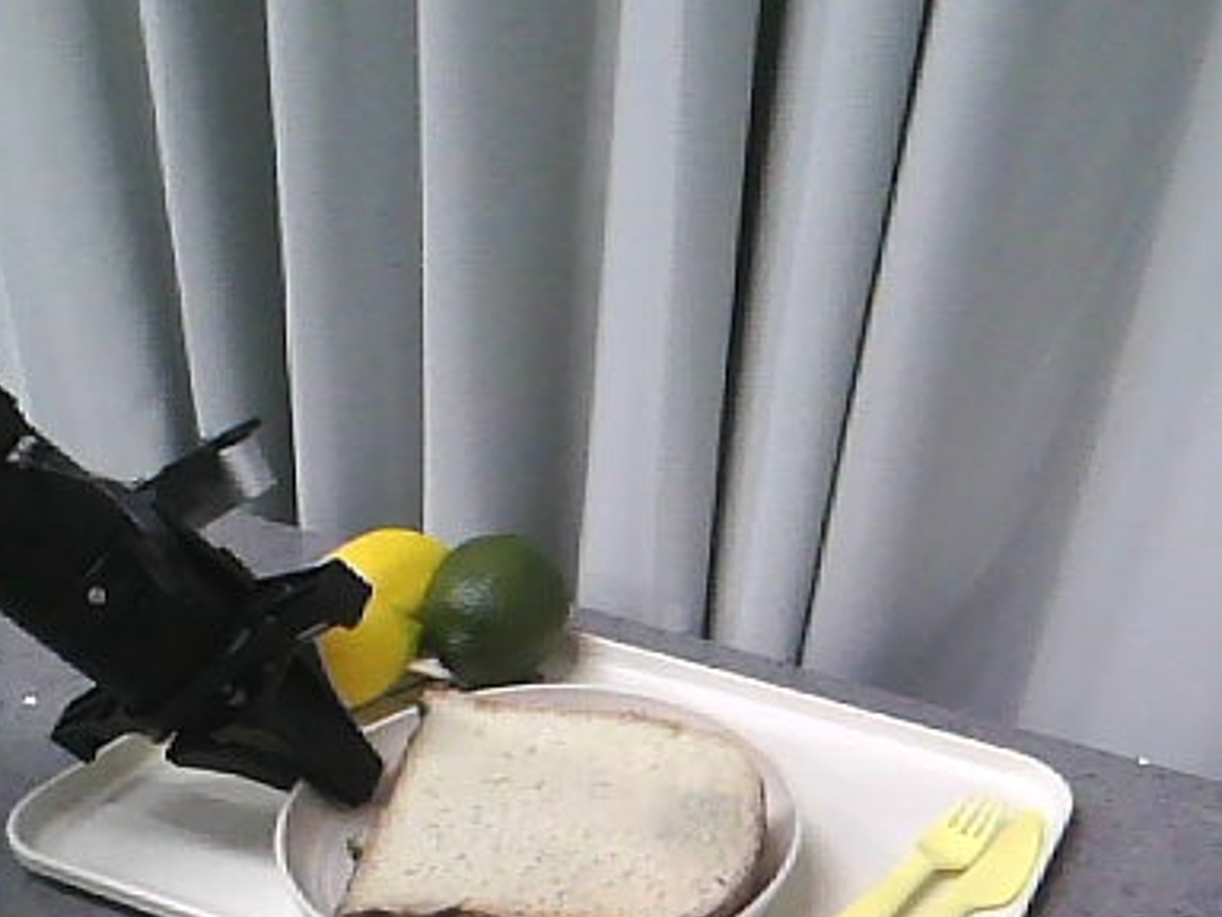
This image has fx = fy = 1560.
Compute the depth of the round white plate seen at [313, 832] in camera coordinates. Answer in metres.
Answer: 0.590
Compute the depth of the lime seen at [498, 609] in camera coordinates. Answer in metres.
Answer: 0.707
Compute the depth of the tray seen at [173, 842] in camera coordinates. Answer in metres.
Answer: 0.613
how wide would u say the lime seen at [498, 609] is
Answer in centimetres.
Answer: 6.8
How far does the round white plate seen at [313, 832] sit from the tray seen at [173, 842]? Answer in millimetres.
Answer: 65
